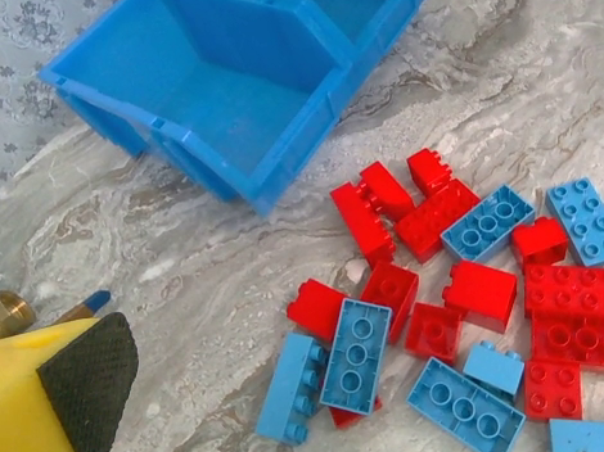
If the gripper moved a little to the left in this view, would it get closer to the small blue brick at (444, 396)?
No.
Going sideways from the right border of the picture to the small blue brick at (444, 396), would the path cross the big blue brick at (598, 242)'s horizontal position?
Yes.
Measuring the gap starting at the gripper and ending at the big blue brick at (598, 242), which direction would the ruler point, from the camera's view, left or right?
Right.
With y measured upward from the image's bottom edge, is the y of the small blue brick at (444, 396) greater than the y of the big blue brick at (598, 242)?
No.
